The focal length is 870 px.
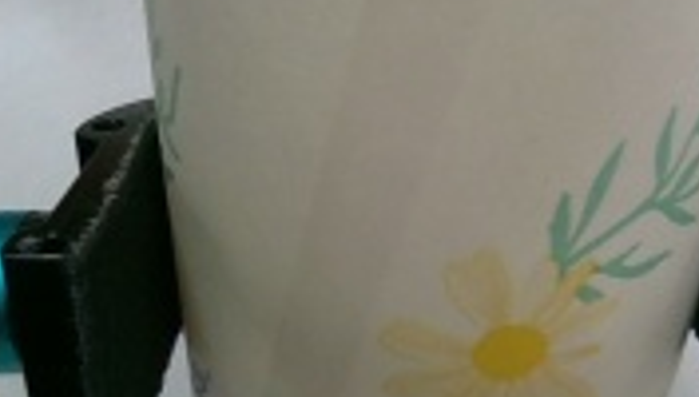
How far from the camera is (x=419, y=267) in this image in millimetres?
71

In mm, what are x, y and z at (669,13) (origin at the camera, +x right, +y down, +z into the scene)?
(24, -14, 64)

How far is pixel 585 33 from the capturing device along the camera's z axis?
6.3 centimetres

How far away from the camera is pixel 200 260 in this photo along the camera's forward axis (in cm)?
8.4

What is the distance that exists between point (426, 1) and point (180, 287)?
46 mm

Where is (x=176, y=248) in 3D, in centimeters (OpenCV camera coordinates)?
(-1.8, 0.5, 9.0)

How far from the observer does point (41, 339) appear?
0.073m

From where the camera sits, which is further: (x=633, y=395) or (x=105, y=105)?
(x=105, y=105)

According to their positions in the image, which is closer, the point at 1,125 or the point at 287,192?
the point at 287,192

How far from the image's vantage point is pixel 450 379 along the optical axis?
0.076 meters

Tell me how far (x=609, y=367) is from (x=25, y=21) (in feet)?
0.628

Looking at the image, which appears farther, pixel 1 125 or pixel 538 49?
pixel 1 125

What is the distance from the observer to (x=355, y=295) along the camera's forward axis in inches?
2.89

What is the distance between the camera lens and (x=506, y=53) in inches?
2.47

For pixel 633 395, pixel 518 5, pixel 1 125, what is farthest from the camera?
pixel 1 125

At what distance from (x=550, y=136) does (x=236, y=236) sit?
29 mm

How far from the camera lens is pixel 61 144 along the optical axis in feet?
0.652

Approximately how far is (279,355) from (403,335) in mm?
13

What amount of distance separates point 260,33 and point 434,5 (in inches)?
0.56

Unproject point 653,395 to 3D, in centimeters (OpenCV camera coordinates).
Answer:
(3.1, 2.0, 8.7)

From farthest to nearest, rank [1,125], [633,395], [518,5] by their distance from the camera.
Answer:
[1,125] → [633,395] → [518,5]

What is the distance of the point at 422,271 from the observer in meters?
0.071
